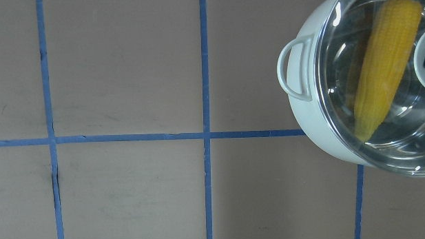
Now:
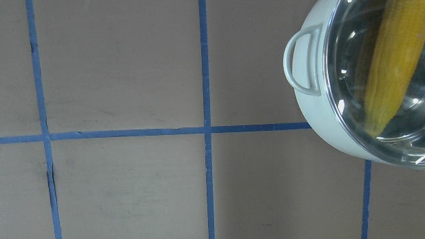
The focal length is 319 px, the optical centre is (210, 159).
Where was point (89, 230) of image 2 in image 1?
[91, 231]
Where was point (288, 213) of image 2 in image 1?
[284, 216]
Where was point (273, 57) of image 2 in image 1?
[270, 67]
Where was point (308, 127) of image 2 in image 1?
[303, 134]
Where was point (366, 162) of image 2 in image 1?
[358, 167]
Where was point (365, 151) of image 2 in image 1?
[355, 155]
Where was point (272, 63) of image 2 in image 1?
[269, 73]
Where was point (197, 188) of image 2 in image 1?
[196, 191]
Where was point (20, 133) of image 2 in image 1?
[27, 136]
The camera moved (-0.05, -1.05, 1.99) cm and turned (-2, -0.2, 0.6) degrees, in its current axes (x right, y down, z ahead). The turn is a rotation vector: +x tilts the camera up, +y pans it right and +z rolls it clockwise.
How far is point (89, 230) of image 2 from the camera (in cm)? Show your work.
In image 1: (91, 231)
Lens distortion: small
With the camera's turn undone = (91, 231) rotated by (2, 0.2, -0.6) degrees = (94, 221)
Disparity in y = 221 - 230 = -9 px, too small to triangulate
Depth ~ 49.9 cm
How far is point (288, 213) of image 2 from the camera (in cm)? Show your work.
In image 1: (284, 216)
Lens distortion: small
With the camera's turn undone = (284, 216) rotated by (2, 0.2, -0.6) degrees = (285, 204)
Disparity in y = 204 - 213 = -9 px, too small to triangulate
Depth ~ 49.3 cm
